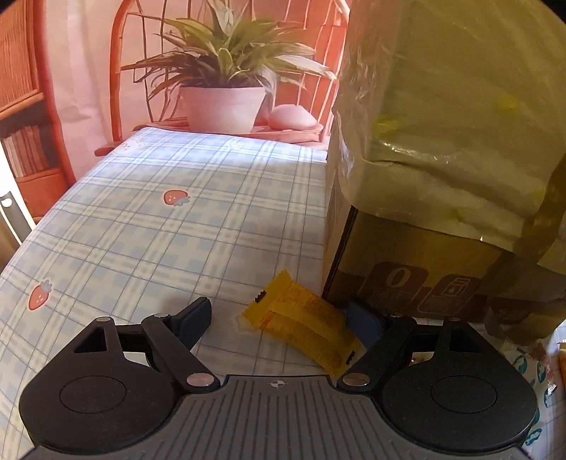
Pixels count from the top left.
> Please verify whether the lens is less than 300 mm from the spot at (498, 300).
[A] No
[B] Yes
B
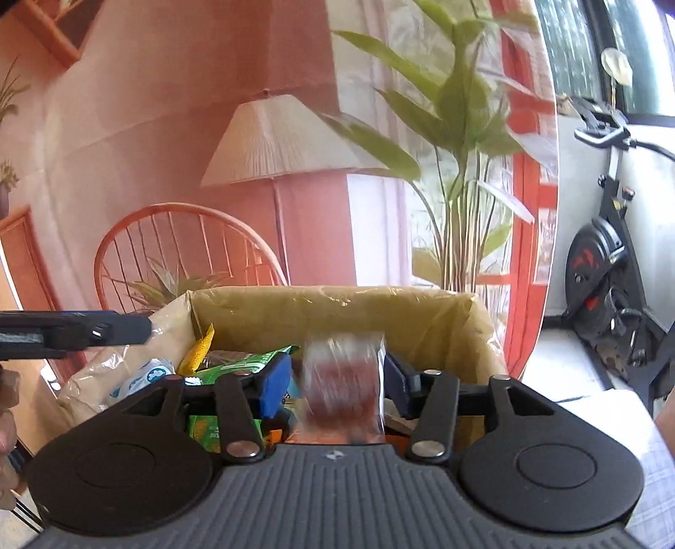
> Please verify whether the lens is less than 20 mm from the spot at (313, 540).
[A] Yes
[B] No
B
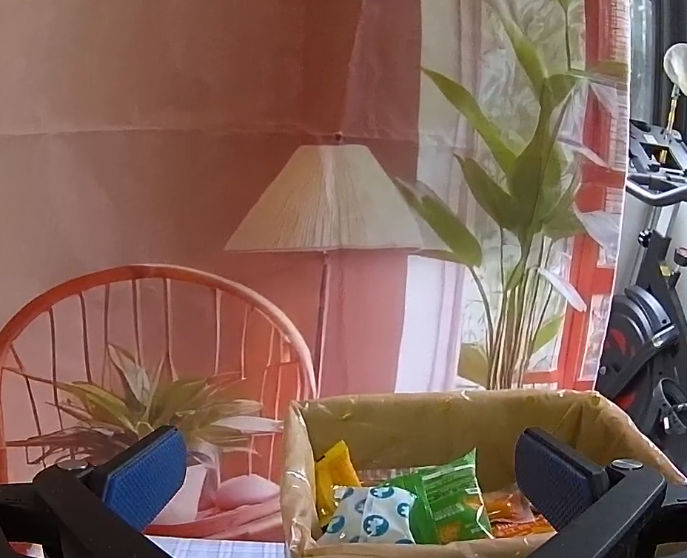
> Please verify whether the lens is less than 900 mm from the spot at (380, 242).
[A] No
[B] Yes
B
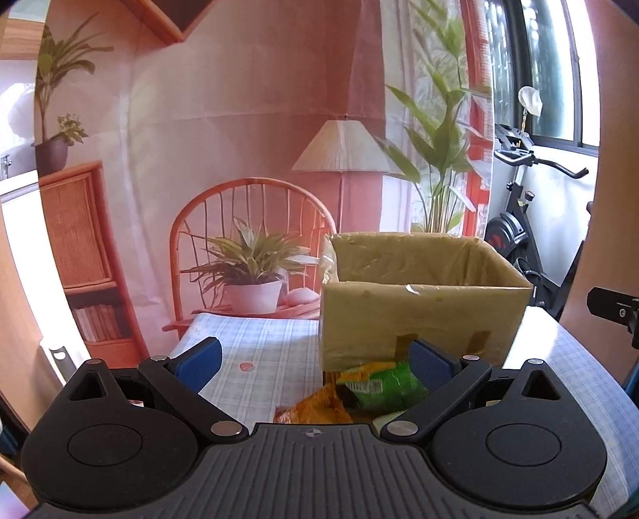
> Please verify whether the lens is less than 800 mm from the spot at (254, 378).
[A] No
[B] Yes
B
